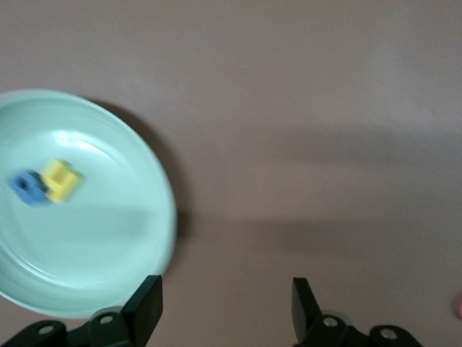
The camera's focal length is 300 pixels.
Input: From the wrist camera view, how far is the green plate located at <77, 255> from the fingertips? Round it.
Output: My estimate: 19 cm.
